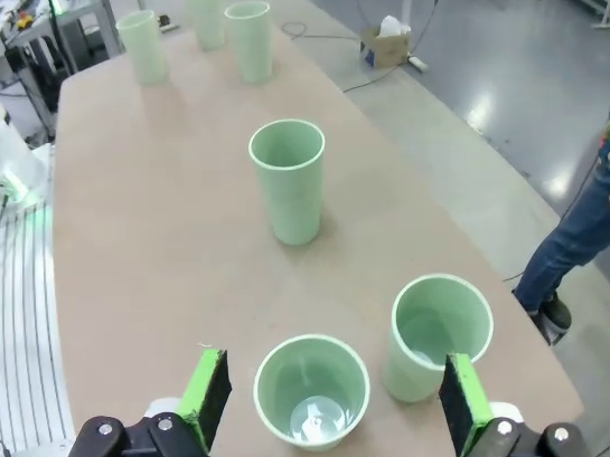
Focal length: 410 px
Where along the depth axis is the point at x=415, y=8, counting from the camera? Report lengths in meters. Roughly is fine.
3.1
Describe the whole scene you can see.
Several light green cups stand upright on a tan table, with two of them close to my black gripper fingers, which have bright green strips. Beyond the table is a grey floor with a small cardboard box and some cables. At the right edge, part of a person's leg in blue trousers and a dark shoe is visible.
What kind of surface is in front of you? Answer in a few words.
A smooth tan tabletop
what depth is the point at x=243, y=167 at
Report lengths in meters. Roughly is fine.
0.7
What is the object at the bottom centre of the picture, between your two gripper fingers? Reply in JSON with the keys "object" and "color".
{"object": "cup", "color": "light green"}
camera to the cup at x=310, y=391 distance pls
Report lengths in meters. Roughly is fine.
0.4
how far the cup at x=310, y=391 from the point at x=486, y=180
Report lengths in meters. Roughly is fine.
1.7
